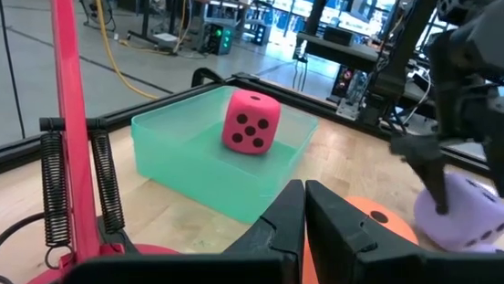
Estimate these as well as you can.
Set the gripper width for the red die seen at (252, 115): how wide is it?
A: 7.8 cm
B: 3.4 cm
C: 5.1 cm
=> A
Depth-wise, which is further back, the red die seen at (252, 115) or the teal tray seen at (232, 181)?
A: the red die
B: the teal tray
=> A
